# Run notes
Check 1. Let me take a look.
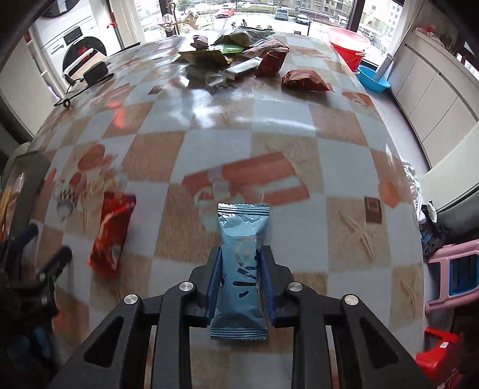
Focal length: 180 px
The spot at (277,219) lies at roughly 13.5 cm from the camera.
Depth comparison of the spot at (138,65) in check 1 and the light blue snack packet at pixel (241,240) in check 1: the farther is the spot at (138,65) in check 1.
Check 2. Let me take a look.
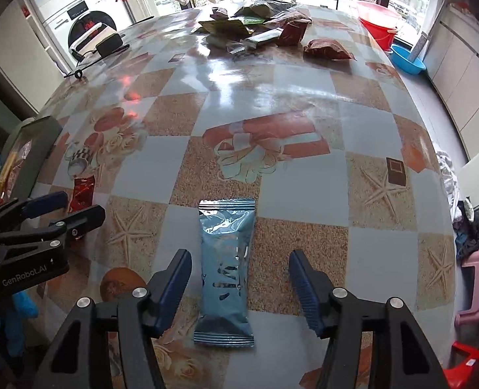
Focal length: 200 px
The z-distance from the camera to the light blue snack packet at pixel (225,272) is 11.0 cm.
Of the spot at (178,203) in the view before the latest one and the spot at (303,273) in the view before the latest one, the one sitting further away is the spot at (178,203) in the view before the latest one.
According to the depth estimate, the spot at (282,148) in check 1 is 16.0 cm from the camera.
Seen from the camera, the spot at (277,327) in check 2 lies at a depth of 10.4 cm.
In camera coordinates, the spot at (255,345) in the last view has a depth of 10.0 cm.
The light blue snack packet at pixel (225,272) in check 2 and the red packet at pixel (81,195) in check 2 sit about 13.5 cm from each other.
